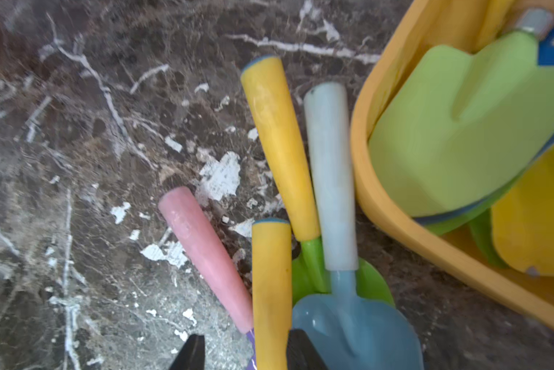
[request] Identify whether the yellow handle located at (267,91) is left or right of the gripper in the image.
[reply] Right
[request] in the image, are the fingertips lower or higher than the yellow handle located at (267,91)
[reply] Lower
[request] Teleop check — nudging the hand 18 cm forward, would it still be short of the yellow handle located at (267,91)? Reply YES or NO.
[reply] NO
